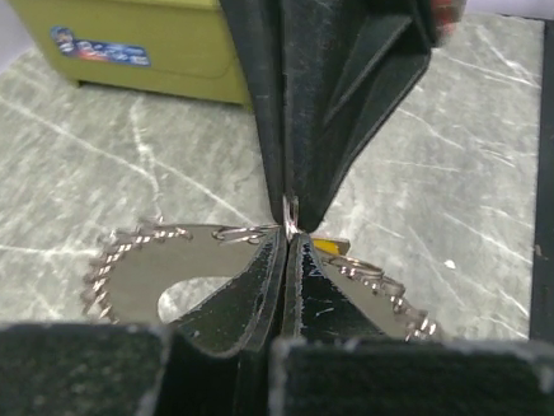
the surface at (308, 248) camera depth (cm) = 13
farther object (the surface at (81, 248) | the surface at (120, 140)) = surface at (120, 140)
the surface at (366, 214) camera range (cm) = 50
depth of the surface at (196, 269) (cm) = 18
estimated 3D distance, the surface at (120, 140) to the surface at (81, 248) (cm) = 15
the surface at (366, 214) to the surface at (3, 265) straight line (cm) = 36
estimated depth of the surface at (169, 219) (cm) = 52
